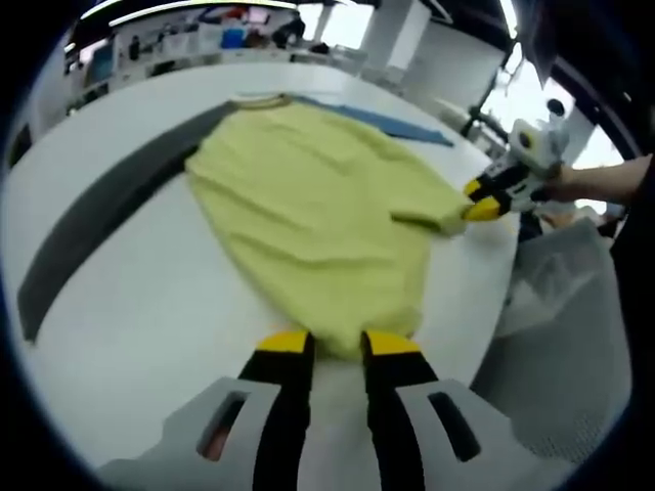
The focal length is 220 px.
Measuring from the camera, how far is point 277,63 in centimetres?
74.2

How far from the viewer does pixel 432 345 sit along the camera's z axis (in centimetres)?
14.1

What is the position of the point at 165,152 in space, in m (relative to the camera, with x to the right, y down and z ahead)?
(-0.203, -0.103, 0.185)

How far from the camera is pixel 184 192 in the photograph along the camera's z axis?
165mm

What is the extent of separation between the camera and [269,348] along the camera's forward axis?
9.0cm

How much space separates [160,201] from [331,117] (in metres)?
0.304

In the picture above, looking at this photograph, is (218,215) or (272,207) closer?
(218,215)

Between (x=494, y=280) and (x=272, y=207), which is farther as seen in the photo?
(x=494, y=280)

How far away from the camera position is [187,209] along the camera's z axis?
155mm

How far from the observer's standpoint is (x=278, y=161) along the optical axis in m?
0.220

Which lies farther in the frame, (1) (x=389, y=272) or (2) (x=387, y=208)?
(2) (x=387, y=208)

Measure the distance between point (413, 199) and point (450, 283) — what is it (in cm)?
10.5

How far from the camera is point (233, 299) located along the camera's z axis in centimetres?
12.5

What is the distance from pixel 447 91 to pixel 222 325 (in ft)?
17.001

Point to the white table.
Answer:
(123, 307)

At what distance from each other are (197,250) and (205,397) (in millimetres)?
116

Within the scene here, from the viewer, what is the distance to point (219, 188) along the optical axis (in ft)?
0.565

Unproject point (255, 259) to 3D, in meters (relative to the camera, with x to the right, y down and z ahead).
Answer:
(-0.055, 0.014, 0.143)
